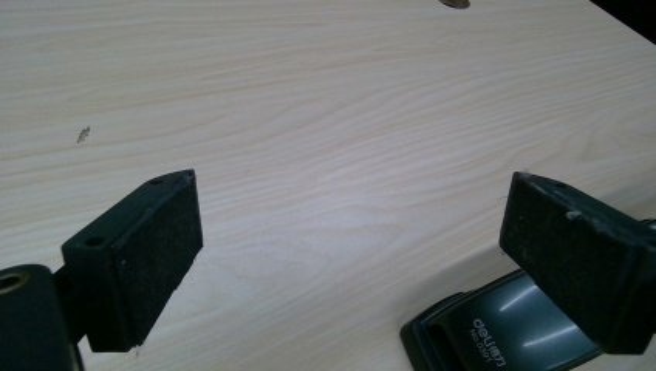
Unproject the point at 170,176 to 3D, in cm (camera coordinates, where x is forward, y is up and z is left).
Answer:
(9.2, 0.2, 4.3)

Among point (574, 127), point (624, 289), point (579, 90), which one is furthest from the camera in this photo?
point (579, 90)

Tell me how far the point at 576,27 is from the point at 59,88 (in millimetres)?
610

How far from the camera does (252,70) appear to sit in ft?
1.01

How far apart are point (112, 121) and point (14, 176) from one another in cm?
6.9

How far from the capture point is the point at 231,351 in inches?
6.95

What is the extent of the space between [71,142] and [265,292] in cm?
17.7

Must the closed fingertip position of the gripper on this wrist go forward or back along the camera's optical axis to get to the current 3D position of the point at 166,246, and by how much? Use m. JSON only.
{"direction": "back", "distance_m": 0.032}

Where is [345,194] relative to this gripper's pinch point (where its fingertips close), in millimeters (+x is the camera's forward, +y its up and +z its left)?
(133, -4, -3)

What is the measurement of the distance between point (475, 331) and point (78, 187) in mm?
250

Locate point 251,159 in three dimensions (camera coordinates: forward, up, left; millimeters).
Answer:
(249, 19, 57)

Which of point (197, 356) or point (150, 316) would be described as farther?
point (197, 356)

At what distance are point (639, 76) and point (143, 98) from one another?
0.56 metres

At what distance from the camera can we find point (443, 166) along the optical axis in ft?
0.90

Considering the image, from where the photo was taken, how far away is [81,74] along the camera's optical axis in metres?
0.28

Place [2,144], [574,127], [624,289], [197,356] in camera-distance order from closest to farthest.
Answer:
[624,289] → [197,356] → [2,144] → [574,127]

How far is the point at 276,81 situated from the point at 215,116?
0.07 meters

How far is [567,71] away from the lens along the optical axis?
39.1cm

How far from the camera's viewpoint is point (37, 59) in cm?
27.8

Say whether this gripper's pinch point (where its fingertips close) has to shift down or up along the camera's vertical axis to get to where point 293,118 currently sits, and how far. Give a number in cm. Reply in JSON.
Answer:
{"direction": "up", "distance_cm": 5.8}

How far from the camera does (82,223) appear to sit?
20.4 centimetres

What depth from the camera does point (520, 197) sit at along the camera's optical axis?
0.09m

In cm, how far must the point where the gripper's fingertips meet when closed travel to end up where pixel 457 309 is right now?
9.8

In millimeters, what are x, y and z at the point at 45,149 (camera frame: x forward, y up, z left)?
(231, 25, 196)

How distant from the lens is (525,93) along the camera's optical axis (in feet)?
1.15

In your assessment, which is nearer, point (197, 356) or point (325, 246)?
point (197, 356)

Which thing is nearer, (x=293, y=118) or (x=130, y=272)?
(x=130, y=272)
